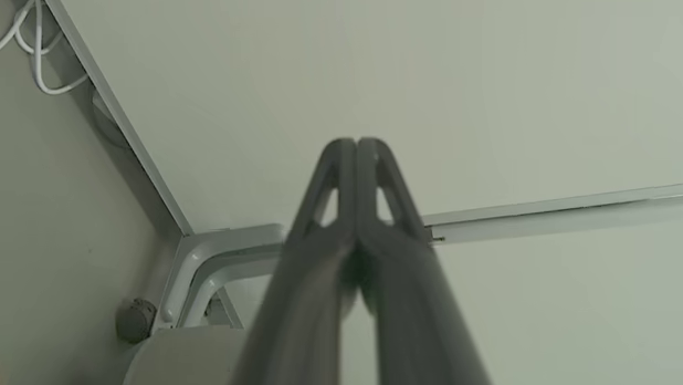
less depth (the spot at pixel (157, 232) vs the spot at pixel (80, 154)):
the spot at pixel (80, 154)
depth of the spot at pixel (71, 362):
756 millimeters
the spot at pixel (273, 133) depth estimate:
799 millimeters
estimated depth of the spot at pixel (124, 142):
911 millimeters
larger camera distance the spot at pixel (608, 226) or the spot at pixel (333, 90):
the spot at pixel (608, 226)
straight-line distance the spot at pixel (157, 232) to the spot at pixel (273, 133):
325 millimeters
